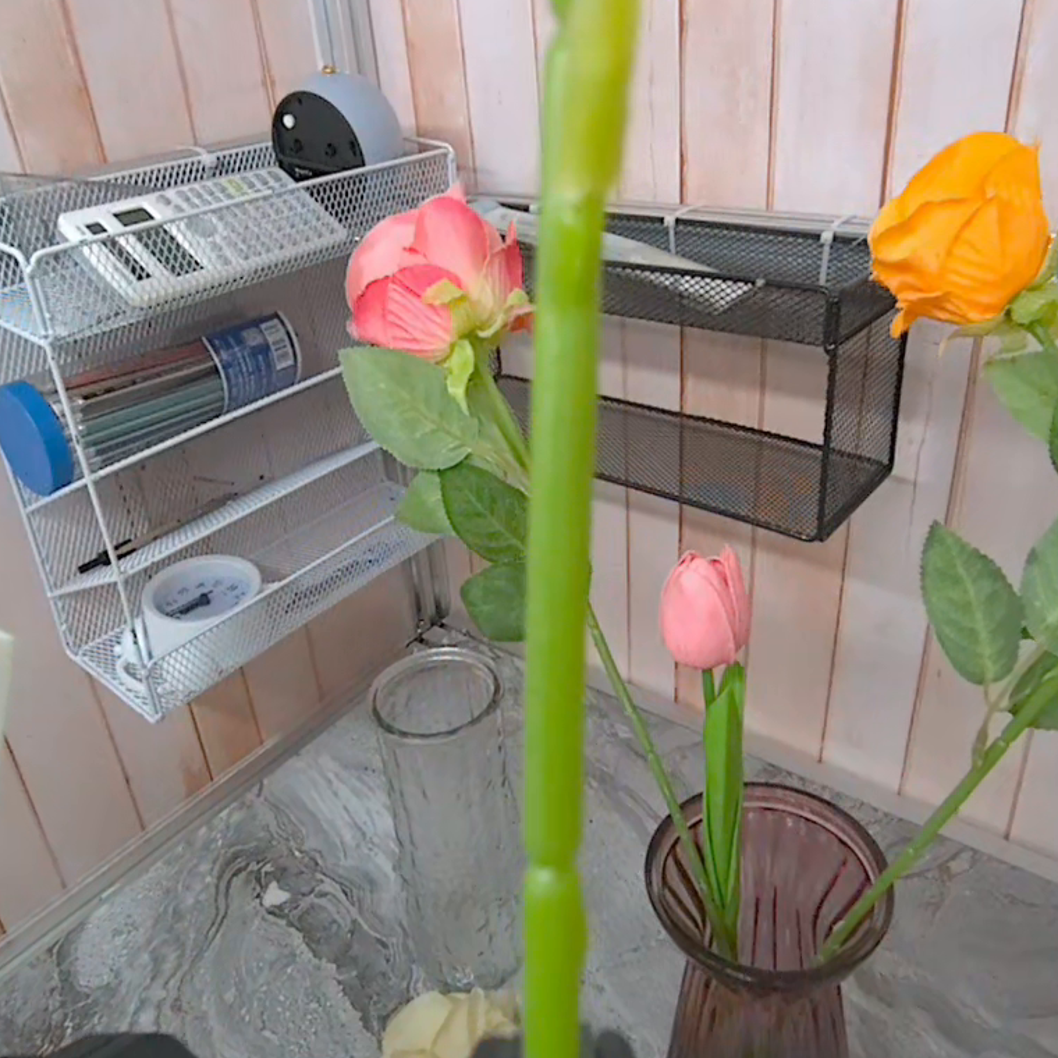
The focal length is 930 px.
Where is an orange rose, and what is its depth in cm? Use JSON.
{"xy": [959, 238], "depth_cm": 31.9}
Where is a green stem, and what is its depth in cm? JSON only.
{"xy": [550, 1051], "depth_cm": 7.7}
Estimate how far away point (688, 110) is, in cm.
66.9
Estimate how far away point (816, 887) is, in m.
0.40
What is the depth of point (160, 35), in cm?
63.1
